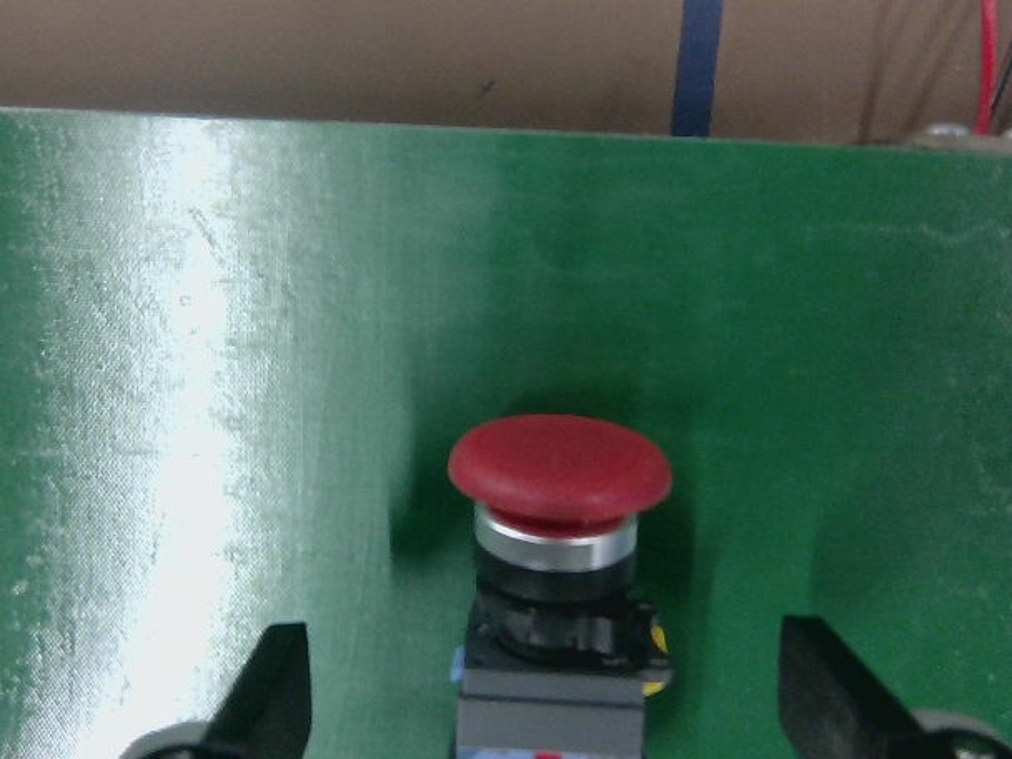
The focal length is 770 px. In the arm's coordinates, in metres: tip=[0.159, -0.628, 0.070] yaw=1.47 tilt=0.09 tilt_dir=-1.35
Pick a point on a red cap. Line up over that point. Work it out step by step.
Red cap: at (551, 475)
Spot straight below the gripper: (539, 638)
Error right in the picture ≈ 0.003 m
Error up in the picture ≈ 0.041 m
Picture right, in the arm's axes = (cos(yaw), sin(yaw)) = (cos(1.47), sin(1.47)) = (0.101, 0.995)
Picture up, in the arm's axes = (-sin(yaw), cos(yaw)) = (-0.995, 0.101)
Move = error right × picture right + error up × picture up = 0.003 × (0.101, 0.995) + 0.041 × (-0.995, 0.101) = (-0.040, 0.007) m
New position = tip + move = (0.159, -0.628) + (-0.040, 0.007) = (0.119, -0.621) m
Distance to move = √((-0.040)² + 0.007²) = 0.041 m
Already lined up (within 0.02 m)? 0.041 ≥ 0.02, so no
